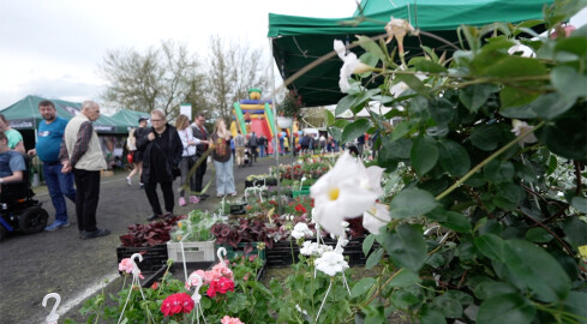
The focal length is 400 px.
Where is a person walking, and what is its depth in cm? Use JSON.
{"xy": [84, 167], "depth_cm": 451.7}
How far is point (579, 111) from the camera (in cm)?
122.3
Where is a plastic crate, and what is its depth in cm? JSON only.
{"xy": [148, 256], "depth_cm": 374.0}
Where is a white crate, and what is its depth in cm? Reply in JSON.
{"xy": [192, 251], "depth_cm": 371.8}
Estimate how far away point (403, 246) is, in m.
1.262
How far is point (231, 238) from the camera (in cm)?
359.2
